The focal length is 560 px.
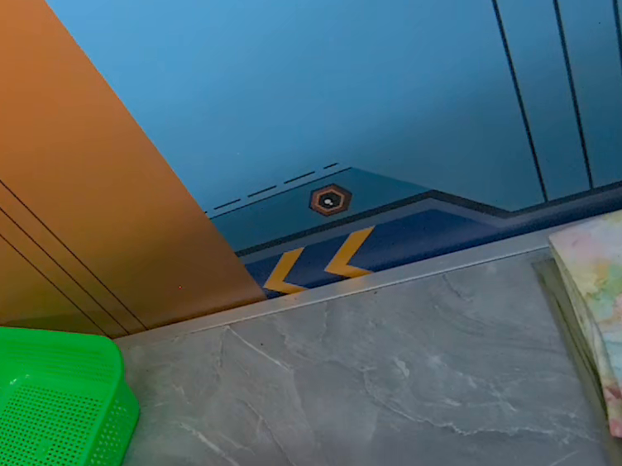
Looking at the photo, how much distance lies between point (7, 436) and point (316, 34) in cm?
70.1

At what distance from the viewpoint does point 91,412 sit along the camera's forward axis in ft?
2.434

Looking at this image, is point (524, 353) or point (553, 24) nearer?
point (553, 24)

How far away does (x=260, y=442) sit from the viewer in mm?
639

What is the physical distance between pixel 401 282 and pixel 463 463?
0.654 ft

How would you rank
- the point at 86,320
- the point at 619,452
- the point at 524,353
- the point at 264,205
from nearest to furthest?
1. the point at 619,452
2. the point at 524,353
3. the point at 264,205
4. the point at 86,320

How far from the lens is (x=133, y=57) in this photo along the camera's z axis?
0.514 m

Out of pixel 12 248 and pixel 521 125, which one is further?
pixel 12 248

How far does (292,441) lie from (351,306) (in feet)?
0.543

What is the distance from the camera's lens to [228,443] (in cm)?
64.9

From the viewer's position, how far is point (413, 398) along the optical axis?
61.4 centimetres

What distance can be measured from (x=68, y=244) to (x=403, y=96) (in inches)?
17.14

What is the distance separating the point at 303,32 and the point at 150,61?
14.2 centimetres

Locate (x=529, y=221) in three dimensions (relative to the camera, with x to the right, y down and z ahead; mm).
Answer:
(214, -12, 700)

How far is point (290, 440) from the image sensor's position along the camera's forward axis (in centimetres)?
62.7

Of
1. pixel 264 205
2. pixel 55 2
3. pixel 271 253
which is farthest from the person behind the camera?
pixel 271 253

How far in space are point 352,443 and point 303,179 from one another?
26.0 cm

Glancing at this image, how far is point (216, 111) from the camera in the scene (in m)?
0.566

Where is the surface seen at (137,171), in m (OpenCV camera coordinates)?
(-0.195, -0.067, 0.613)

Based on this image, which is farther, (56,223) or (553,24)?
(56,223)

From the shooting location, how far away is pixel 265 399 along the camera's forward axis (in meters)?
0.670

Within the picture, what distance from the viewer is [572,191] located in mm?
674

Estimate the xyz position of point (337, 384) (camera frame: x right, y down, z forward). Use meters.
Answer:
(0.022, 0.155, 0.651)
